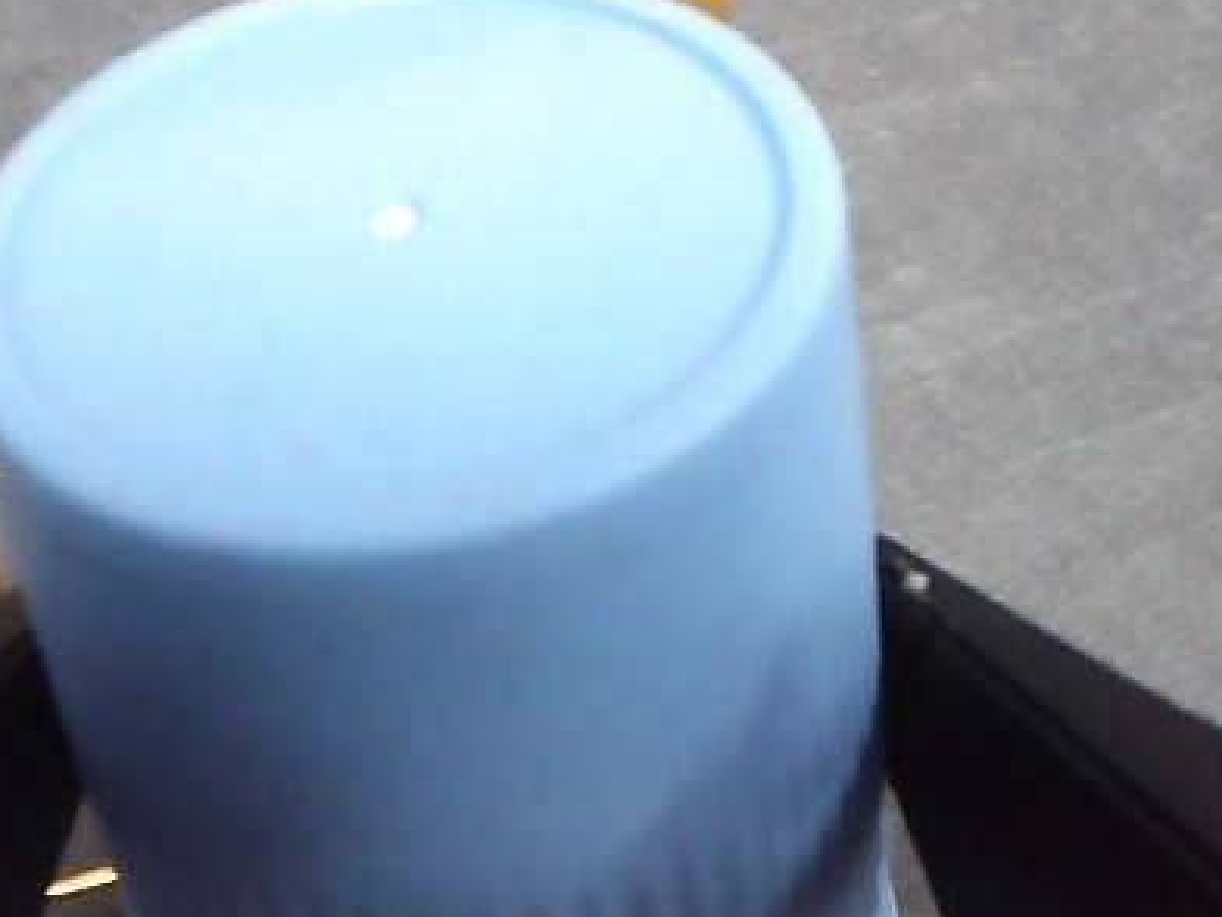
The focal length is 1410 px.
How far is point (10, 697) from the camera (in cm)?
10.7
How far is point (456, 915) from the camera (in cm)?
8.8
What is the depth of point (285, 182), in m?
0.092
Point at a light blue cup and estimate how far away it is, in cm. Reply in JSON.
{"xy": [403, 322], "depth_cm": 8.3}
